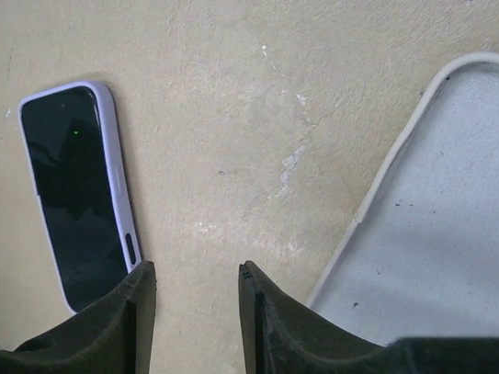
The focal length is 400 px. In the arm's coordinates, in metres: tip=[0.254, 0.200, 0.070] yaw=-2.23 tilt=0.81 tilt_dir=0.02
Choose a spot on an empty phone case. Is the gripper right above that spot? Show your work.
Empty phone case: pixel (466, 211)
Where the gripper would land: (264, 228)
Offset right in the image: about 0.082 m
Offset up in the image: about 0.020 m
Image right, in the arm's axes = (cos(yaw), sin(yaw)) = (cos(-2.23), sin(-2.23)) = (-0.612, -0.790)
Image up, in the arm's axes = (-sin(yaw), cos(yaw)) = (0.790, -0.612)
Move = offset right * image right + offset up * image up = 0.082 * (-0.612, -0.790) + 0.020 * (0.790, -0.612) = (-0.034, -0.077) m
New position = tip + move = (0.254, 0.200) + (-0.034, -0.077) = (0.220, 0.123) m
Length of the move = sqrt((-0.034)^2 + (-0.077)^2) = 0.084 m
Lined up (within 0.02 m)? 0.084 >= 0.02, so no
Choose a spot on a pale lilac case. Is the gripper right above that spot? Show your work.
Pale lilac case: pixel (80, 198)
Where the gripper would land: (264, 228)
Offset right in the image: about -0.115 m
Offset up in the image: about 0.005 m
Image right, in the arm's axes = (cos(yaw), sin(yaw)) = (cos(-2.23), sin(-2.23)) = (-0.612, -0.790)
Image up, in the arm's axes = (-sin(yaw), cos(yaw)) = (0.790, -0.612)
Move = offset right * image right + offset up * image up = -0.115 * (-0.612, -0.790) + 0.005 * (0.790, -0.612) = (0.074, 0.088) m
New position = tip + move = (0.254, 0.200) + (0.074, 0.088) = (0.328, 0.288) m
Length of the move = sqrt(0.074^2 + 0.088^2) = 0.115 m
Lined up (within 0.02 m)? 0.115 >= 0.02, so no
